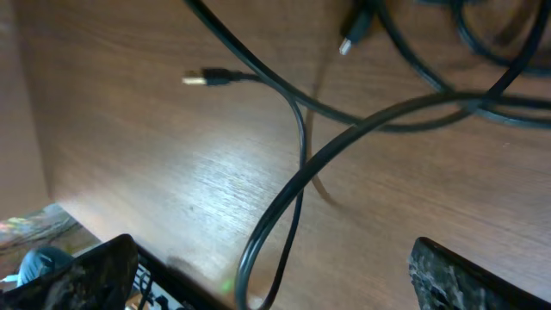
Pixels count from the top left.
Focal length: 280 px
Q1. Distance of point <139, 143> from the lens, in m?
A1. I'd say 0.407 m.

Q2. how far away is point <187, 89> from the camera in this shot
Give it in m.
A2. Close to 0.325 m.

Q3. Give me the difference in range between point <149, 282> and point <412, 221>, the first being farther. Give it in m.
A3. 0.212 m.

